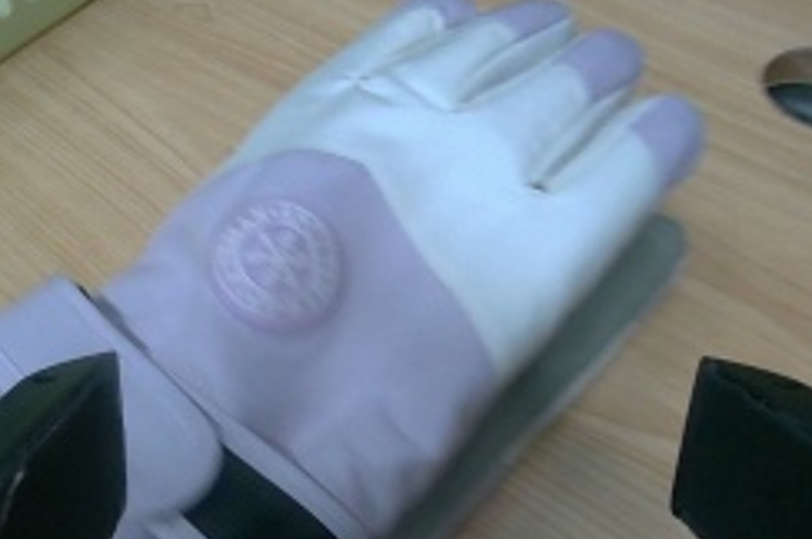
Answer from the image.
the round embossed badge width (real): 27 mm.
